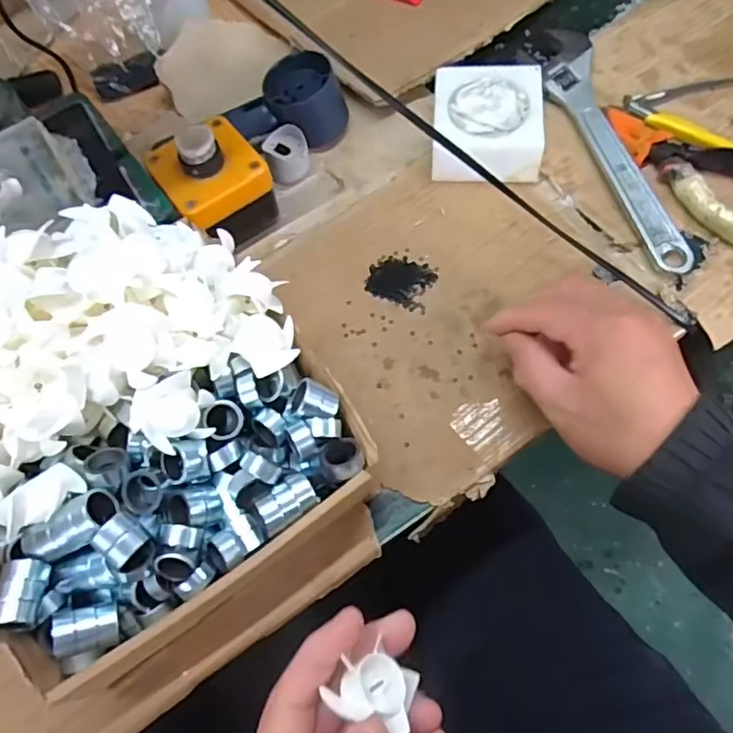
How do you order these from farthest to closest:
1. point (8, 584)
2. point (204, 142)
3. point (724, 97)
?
point (724, 97), point (204, 142), point (8, 584)

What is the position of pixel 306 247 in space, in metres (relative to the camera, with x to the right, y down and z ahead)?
(-0.046, -0.091, 0.457)

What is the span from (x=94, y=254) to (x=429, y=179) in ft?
0.874

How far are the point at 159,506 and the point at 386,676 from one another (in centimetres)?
14.7

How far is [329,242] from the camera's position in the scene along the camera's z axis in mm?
458

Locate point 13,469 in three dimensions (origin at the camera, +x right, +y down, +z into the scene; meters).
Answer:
(-0.189, 0.055, 0.320)

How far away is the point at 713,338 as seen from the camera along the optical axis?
1.379 feet

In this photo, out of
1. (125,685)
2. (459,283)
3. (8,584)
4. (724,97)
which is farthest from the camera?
(724,97)

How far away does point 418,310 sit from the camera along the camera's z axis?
1.424ft

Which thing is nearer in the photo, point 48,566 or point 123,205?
point 48,566

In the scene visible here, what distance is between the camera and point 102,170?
41.0cm

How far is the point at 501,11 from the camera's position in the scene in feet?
1.713

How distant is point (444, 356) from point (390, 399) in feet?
0.161

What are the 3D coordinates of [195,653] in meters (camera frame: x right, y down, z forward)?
(-0.103, 0.173, 0.360)

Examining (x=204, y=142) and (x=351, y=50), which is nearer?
(x=204, y=142)

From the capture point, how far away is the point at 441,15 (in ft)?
1.711

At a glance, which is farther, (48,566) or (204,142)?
(204,142)

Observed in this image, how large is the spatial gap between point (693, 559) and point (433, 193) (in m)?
0.308

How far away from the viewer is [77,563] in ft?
1.063

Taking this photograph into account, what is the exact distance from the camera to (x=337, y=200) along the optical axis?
0.468 m

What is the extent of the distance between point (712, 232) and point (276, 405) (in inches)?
13.46

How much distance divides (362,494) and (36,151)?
31.6cm

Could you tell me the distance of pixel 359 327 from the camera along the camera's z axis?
1.416ft
